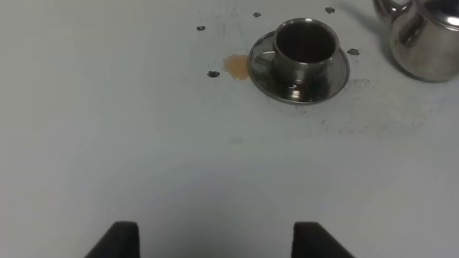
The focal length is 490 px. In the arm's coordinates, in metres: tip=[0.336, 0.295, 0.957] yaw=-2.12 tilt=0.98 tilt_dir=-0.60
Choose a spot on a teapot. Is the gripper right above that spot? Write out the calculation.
Teapot: at (423, 30)
Spot straight below the gripper: below the picture
Offset right in the picture ≈ 0.194 m
Offset up in the picture ≈ 0.243 m
Picture right, in the arm's axes = (cos(yaw), sin(yaw)) = (cos(-2.12), sin(-2.12)) = (-0.522, -0.853)
Picture up, in the arm's axes = (-sin(yaw), cos(yaw)) = (0.853, -0.522)
Move = offset right * picture right + offset up * picture up = 0.194 * (-0.522, -0.853) + 0.243 * (0.853, -0.522) = (0.106, -0.292) m
New position = tip + move = (0.336, 0.295) + (0.106, -0.292) = (0.442, 0.003) m
Length of the move = sqrt(0.106^2 + (-0.292)^2) = 0.311 m
Lined up (within 0.02 m)? 0.311 >= 0.02, so no
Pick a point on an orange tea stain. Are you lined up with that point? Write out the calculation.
Orange tea stain: at (236, 64)
Spot straight below the gripper: below the picture
Offset right in the picture ≈ 0.044 m
Offset up in the picture ≈ 0.253 m
Picture right, in the arm's axes = (cos(yaw), sin(yaw)) = (cos(-2.12), sin(-2.12)) = (-0.522, -0.853)
Picture up, in the arm's axes = (-sin(yaw), cos(yaw)) = (0.853, -0.522)
Move = offset right * picture right + offset up * picture up = 0.044 * (-0.522, -0.853) + 0.253 * (0.853, -0.522) = (0.193, -0.170) m
New position = tip + move = (0.336, 0.295) + (0.193, -0.170) = (0.529, 0.125) m
Length of the move = sqrt(0.193^2 + (-0.170)^2) = 0.257 m
Lined up (within 0.02 m)? 0.257 >= 0.02, so no
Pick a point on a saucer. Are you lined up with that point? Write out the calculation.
Saucer: at (324, 88)
Spot straight below the gripper: below the picture
Offset right in the picture ≈ 0.119 m
Offset up in the picture ≈ 0.217 m
Picture right, in the arm's axes = (cos(yaw), sin(yaw)) = (cos(-2.12), sin(-2.12)) = (-0.522, -0.853)
Picture up, in the arm's axes = (-sin(yaw), cos(yaw)) = (0.853, -0.522)
Move = offset right * picture right + offset up * picture up = 0.119 * (-0.522, -0.853) + 0.217 * (0.853, -0.522) = (0.123, -0.215) m
New position = tip + move = (0.336, 0.295) + (0.123, -0.215) = (0.459, 0.080) m
Length of the move = sqrt(0.123^2 + (-0.215)^2) = 0.248 m
Lined up (within 0.02 m)? 0.248 >= 0.02, so no
